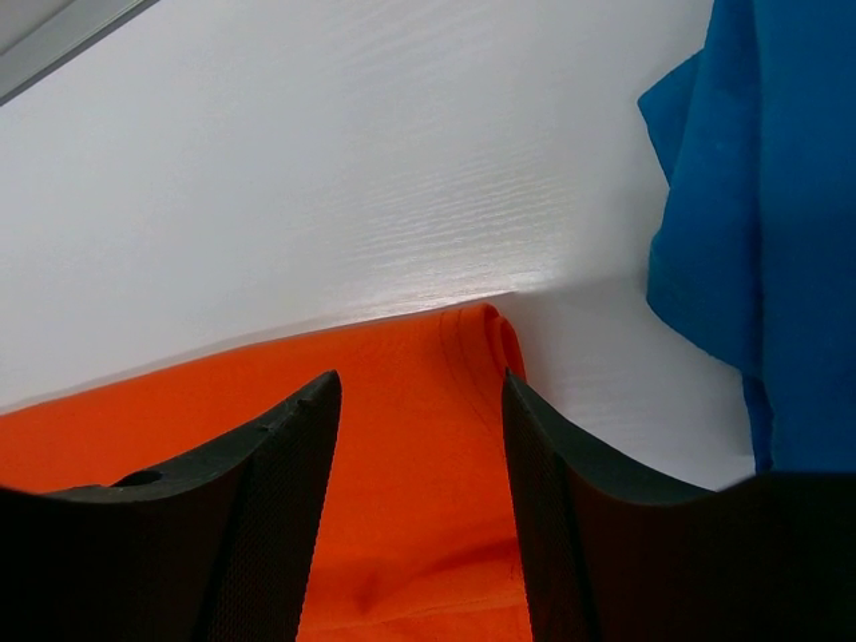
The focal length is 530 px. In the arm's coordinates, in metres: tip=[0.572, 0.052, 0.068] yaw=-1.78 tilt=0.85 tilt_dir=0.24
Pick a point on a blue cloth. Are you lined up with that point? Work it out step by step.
Blue cloth: pixel (751, 121)
Going straight down, the gripper lands at: (468, 362)
Error right in the image: about 0.079 m
Error up in the image: about 0.068 m
Image right, in the arm's axes = (cos(yaw), sin(yaw)) = (cos(-1.78), sin(-1.78)) = (-0.208, -0.978)
Image up, in the arm's axes = (-sin(yaw), cos(yaw)) = (0.978, -0.208)
Move = error right * image right + error up * image up = 0.079 * (-0.208, -0.978) + 0.068 * (0.978, -0.208) = (0.050, -0.091) m
New position = tip + move = (0.572, 0.052) + (0.050, -0.091) = (0.622, -0.039) m
Distance to move = sqrt(0.050^2 + (-0.091)^2) = 0.104 m
Lined up (within 0.02 m)? 0.104 >= 0.02, so no
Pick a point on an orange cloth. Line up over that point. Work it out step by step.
Orange cloth: pixel (417, 562)
Going straight down, the gripper lands at: (468, 362)
Error right in the image: about -0.025 m
Error up in the image: about -0.085 m
Image right, in the arm's axes = (cos(yaw), sin(yaw)) = (cos(-1.78), sin(-1.78)) = (-0.208, -0.978)
Image up, in the arm's axes = (-sin(yaw), cos(yaw)) = (0.978, -0.208)
Move = error right * image right + error up * image up = -0.025 * (-0.208, -0.978) + (-0.085) * (0.978, -0.208) = (-0.078, 0.042) m
New position = tip + move = (0.572, 0.052) + (-0.078, 0.042) = (0.494, 0.094) m
Distance to move = sqrt((-0.078)^2 + 0.042^2) = 0.089 m
Already lined up (within 0.02 m)? 0.089 >= 0.02, so no
